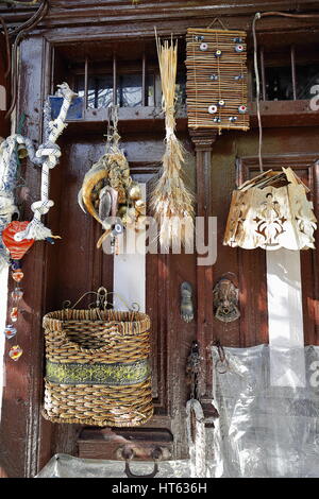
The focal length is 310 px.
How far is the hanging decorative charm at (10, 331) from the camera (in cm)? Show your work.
Edge pixels: (9, 324), (9, 339)
Actual size ≈ 7.0 cm
Size in the image = 339 - 324 = 15 px
Distance from the camera = focal length * actual size / size in the image = 310 * 7.0 / 15 = 144.7 cm
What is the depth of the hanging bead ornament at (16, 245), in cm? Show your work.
Edge pixels: (18, 220), (18, 260)
Actual size ≈ 17.8 cm
Size in the image = 260 - 220 = 40 px
Distance from the camera = focal length * actual size / size in the image = 310 * 17.8 / 40 = 137.9 cm
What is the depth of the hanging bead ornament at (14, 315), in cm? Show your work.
Edge pixels: (14, 306), (14, 322)
Actual size ≈ 7.1 cm
Size in the image = 322 - 306 = 16 px
Distance from the camera = focal length * actual size / size in the image = 310 * 7.1 / 16 = 137.6 cm
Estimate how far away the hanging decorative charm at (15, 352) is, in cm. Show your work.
Edge pixels: (10, 358), (20, 347)
Actual size ≈ 6.6 cm
Size in the image = sqrt((20 - 10)^2 + (358 - 347)^2) = 15 px
Distance from the camera = focal length * actual size / size in the image = 310 * 6.6 / 15 = 136.4 cm
